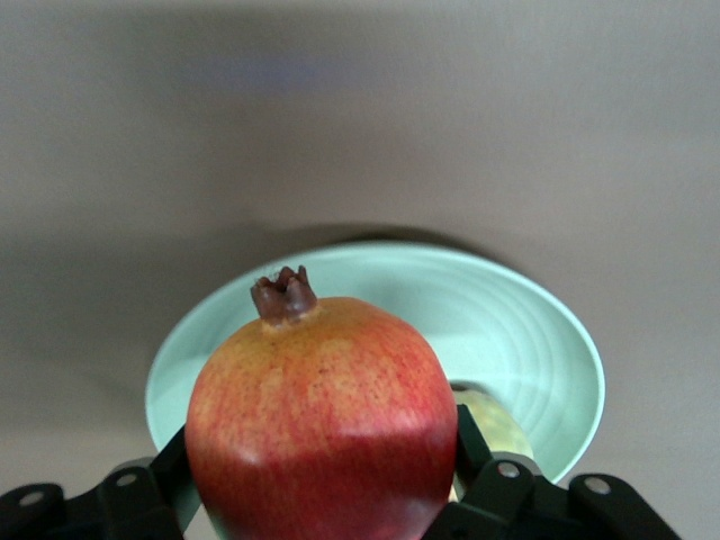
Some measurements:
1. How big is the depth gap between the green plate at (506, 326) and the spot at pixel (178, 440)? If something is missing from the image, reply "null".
3in
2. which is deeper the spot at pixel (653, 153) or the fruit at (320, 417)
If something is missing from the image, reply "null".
The spot at pixel (653, 153)
